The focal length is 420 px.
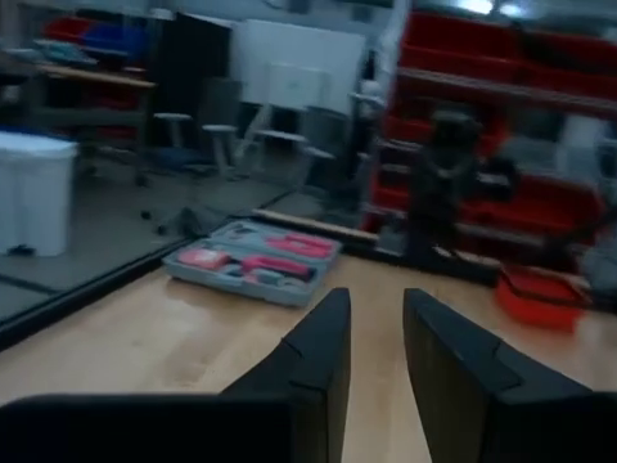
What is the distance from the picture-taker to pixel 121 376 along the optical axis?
364 mm

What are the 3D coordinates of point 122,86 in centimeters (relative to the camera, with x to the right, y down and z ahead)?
(-151.4, -118.3, 351.0)

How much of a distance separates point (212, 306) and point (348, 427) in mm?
227

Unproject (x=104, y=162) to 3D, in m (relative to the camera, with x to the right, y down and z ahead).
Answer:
(-1.812, -0.613, 3.839)

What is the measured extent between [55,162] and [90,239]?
49.5cm

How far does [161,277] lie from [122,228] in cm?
247.0

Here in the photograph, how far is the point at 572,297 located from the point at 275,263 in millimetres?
460

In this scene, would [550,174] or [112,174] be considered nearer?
[550,174]

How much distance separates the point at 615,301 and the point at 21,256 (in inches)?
99.99

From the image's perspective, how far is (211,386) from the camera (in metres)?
0.368

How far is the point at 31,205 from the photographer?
2.320 meters

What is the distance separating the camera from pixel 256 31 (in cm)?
455.9

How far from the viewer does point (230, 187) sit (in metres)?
4.117

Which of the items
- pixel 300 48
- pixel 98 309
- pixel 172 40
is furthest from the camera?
pixel 300 48

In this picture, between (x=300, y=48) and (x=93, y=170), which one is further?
(x=300, y=48)

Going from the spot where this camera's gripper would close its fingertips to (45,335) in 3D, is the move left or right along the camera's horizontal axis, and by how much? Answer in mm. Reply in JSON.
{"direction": "left", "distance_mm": 264}

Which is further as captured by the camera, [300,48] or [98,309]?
[300,48]

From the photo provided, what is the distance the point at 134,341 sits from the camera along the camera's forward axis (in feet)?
1.360

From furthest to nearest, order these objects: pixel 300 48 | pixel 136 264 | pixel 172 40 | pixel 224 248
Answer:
pixel 300 48, pixel 172 40, pixel 224 248, pixel 136 264

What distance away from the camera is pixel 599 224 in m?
0.732

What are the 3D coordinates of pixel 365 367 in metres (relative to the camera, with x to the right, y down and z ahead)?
(0.059, 0.140, 0.424)

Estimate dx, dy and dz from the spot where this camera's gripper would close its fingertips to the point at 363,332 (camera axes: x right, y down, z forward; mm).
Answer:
(47, 100, 380)

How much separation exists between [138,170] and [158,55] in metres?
1.000

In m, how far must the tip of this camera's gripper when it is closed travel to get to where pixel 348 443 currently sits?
0.262

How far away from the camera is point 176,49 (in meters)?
3.736

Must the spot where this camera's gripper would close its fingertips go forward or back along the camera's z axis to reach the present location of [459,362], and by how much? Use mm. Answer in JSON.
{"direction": "back", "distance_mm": 43}

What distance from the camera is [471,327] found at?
7.9cm
